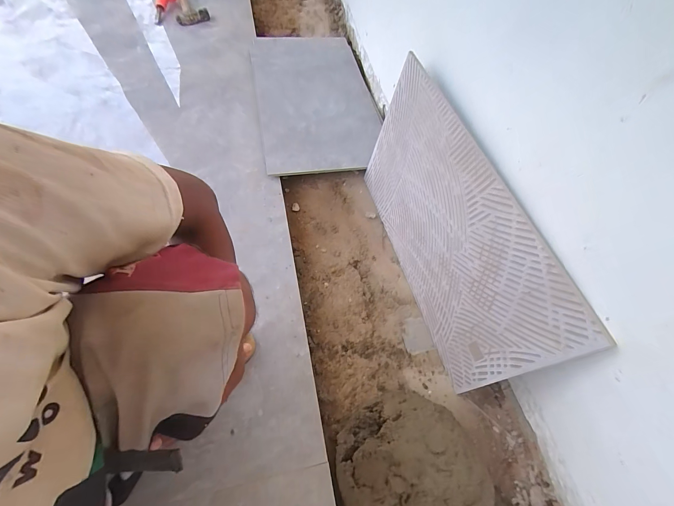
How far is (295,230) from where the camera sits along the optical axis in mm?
849

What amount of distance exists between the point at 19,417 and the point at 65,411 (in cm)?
6.2

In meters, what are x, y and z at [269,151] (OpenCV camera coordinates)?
(-0.181, -0.276, 0.879)

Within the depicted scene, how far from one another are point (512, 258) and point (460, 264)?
119mm

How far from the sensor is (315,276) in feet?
2.589

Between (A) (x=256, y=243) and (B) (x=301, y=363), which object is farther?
(A) (x=256, y=243)

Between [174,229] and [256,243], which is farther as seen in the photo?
[256,243]

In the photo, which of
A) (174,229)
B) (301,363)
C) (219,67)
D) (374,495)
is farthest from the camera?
(219,67)

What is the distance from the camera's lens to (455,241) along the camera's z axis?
58.8cm

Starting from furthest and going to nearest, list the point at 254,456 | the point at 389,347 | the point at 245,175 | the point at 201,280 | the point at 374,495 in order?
1. the point at 245,175
2. the point at 389,347
3. the point at 254,456
4. the point at 374,495
5. the point at 201,280

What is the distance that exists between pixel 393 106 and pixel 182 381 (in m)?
0.662

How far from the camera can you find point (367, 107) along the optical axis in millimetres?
991

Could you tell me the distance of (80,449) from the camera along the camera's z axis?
9.64 inches

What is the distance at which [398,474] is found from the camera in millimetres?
497

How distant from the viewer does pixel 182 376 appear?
271mm

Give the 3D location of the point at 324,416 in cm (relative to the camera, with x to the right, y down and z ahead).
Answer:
(-2.4, 32.3, 64.9)

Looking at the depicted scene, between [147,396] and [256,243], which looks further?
[256,243]

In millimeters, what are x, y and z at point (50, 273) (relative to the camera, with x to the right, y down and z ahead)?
(-184, 13, 213)

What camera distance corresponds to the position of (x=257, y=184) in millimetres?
868

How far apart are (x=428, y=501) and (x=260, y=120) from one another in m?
0.908

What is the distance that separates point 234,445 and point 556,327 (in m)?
0.547

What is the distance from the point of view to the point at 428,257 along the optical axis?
67.7 cm

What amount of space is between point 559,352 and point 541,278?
0.099 metres
